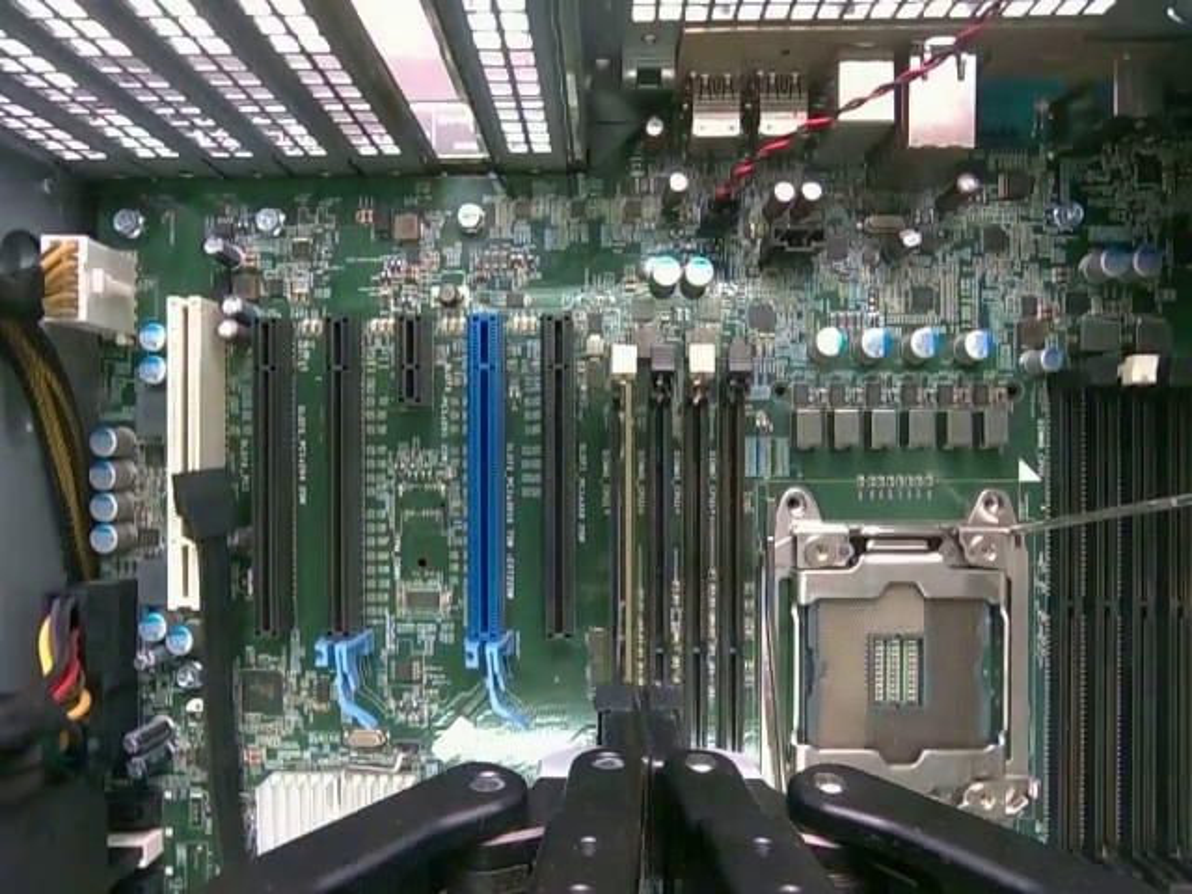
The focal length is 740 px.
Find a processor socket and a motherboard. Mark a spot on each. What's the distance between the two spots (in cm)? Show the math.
Processor socket: at (907, 665), depth ≈ 20.6 cm
Motherboard: at (561, 438), depth ≈ 20.7 cm
Gap in the image plane ≈ 11.7 cm
Depth gap = 20.7 − 20.6 = 0.1 cm
Straight-line distance = √(gap in the image plane² + depth gap²) = √(11.7² + 0.1²) = 11.7 cm
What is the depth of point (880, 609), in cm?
20.6
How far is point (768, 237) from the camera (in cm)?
20.2
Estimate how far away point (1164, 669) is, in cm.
20.5
